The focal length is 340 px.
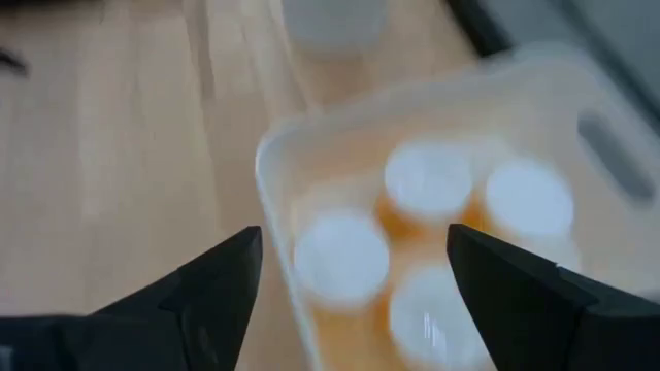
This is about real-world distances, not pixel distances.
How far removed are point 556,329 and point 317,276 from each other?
97mm

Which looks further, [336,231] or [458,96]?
[458,96]

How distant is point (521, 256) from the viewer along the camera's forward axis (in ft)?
0.265

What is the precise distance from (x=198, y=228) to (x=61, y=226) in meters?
0.093

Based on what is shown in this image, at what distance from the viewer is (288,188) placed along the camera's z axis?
239 millimetres

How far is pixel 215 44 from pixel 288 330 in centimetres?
24.3

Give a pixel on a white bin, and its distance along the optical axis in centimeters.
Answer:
(270, 176), 24.2 centimeters

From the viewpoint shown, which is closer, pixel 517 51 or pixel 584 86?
pixel 584 86

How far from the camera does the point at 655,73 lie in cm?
29.2

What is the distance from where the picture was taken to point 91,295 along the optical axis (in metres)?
0.206

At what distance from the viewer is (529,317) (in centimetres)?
7.1

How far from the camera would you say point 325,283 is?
14.7cm

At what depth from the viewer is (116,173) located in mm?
241

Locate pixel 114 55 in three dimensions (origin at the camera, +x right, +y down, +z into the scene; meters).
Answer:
(-0.184, -0.113, 0.286)

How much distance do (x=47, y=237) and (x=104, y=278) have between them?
0.052 metres

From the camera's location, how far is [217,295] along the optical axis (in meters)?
0.072

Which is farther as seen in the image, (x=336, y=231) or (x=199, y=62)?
(x=199, y=62)

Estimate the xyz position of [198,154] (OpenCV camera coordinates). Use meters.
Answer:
(-0.097, -0.024, 0.250)
